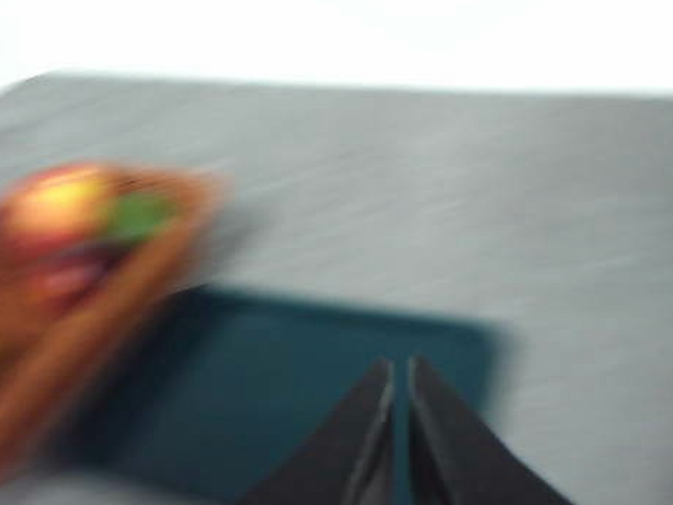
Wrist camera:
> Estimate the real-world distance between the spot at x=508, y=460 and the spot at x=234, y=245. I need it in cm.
approx. 52 centimeters
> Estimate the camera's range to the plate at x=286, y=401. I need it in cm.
approx. 44 centimeters
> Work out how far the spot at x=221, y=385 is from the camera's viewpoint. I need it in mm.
approx. 463 millimeters
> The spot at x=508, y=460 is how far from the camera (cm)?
approx. 8 centimeters
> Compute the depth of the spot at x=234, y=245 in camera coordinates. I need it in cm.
approx. 59 centimeters
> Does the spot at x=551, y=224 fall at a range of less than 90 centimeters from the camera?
yes
